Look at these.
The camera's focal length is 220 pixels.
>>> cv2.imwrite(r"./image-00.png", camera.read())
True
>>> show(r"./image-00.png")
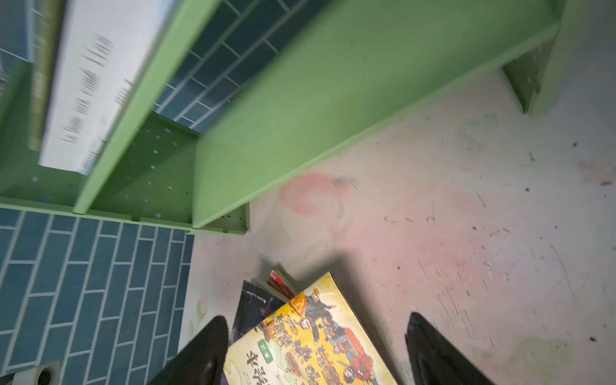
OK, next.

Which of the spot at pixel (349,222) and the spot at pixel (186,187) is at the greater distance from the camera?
spot at pixel (186,187)
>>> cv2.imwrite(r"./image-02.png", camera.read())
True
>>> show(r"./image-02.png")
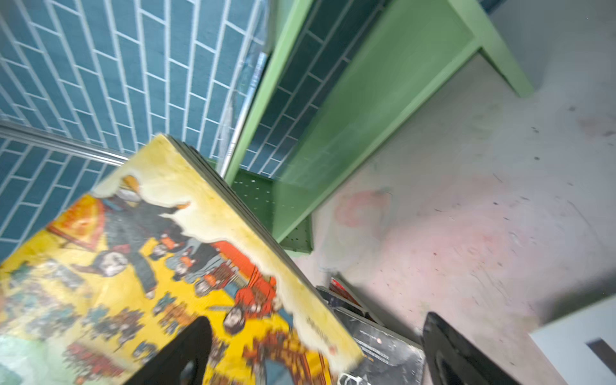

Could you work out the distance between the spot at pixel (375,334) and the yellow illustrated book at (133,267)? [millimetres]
302
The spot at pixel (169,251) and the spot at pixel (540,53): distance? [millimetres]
433
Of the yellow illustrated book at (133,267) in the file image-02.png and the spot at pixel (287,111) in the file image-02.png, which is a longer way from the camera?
spot at pixel (287,111) in the file image-02.png
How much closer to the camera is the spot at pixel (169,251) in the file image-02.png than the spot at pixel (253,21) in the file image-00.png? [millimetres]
184
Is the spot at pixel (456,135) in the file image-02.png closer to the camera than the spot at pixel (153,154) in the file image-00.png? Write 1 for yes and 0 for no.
1
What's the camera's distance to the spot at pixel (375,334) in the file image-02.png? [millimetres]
310
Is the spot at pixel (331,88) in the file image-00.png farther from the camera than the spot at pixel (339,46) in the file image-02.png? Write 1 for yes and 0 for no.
0
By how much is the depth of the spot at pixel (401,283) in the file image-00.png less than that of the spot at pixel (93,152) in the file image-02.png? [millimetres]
387
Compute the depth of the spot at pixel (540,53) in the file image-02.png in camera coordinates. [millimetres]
259
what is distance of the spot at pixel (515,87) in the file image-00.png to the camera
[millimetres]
238
